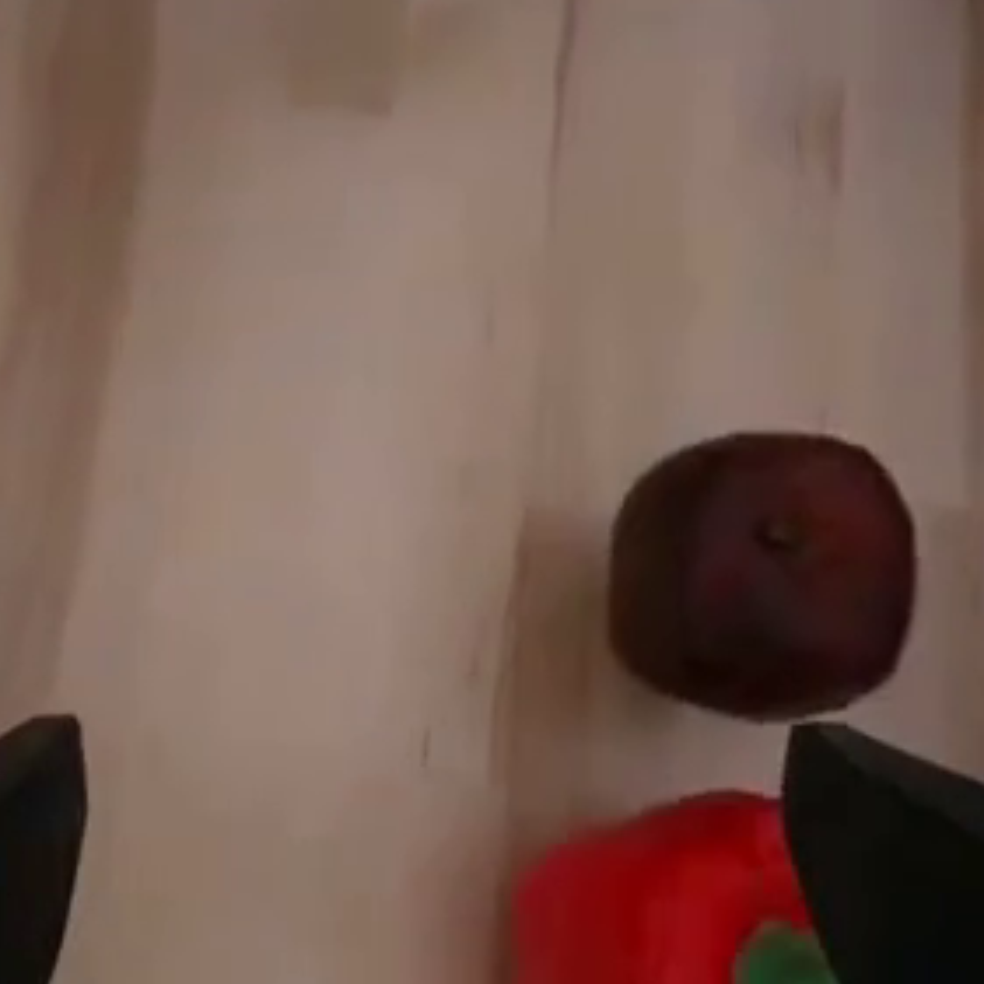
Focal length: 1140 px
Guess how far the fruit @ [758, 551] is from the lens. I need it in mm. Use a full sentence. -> The camera sees the fruit @ [758, 551] at a depth of 232 millimeters.
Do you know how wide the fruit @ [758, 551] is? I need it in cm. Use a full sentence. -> To grasp the fruit @ [758, 551], the gripper must open about 6.3 centimeters.
